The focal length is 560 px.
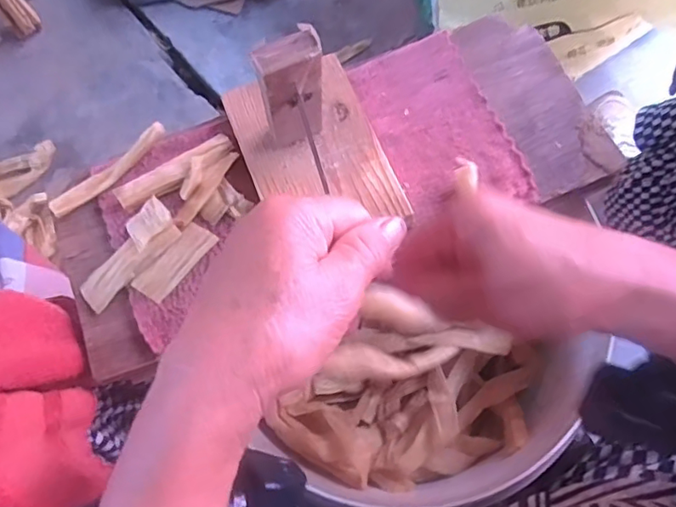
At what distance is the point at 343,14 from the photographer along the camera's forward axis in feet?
2.773

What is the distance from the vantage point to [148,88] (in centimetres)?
80.0

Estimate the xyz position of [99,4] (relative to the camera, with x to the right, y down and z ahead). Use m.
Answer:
(-0.373, -0.388, 0.874)

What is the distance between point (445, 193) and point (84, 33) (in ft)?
2.362

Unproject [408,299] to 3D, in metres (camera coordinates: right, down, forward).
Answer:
(0.033, 0.022, 0.264)

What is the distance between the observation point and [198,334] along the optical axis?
210mm

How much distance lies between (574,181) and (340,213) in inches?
8.65

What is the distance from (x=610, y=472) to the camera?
36.7 cm

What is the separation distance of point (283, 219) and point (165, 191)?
0.651ft

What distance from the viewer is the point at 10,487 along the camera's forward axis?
0.814 ft

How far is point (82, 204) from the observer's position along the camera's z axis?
398 millimetres

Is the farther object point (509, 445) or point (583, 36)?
point (583, 36)

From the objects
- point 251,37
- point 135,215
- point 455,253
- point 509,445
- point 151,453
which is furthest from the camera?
point 251,37

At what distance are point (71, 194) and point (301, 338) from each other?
26.6cm

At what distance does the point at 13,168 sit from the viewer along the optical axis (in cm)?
76.9

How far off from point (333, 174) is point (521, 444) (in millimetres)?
244

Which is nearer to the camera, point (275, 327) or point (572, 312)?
point (275, 327)

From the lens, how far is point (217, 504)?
214 mm

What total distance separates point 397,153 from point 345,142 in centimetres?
4.1

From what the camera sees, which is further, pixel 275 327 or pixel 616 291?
pixel 616 291

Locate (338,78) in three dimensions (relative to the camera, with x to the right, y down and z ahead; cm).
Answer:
(0.0, -12.5, 40.2)

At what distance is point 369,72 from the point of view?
0.423 meters

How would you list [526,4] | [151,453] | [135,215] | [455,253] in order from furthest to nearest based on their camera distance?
[526,4] > [135,215] > [455,253] > [151,453]
